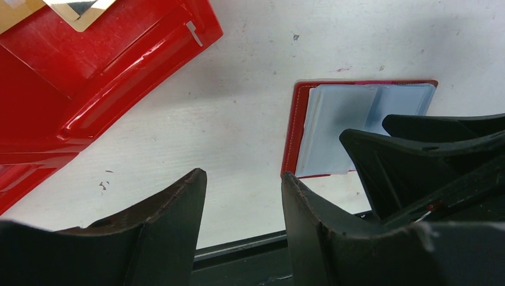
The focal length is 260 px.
Reading the camera's view from left to right, is the gripper reached before the tan-gold credit card @ <79, 12>?
No.
Is less or more of the tan-gold credit card @ <79, 12> found on the photo's right half than on its left half?
Less.
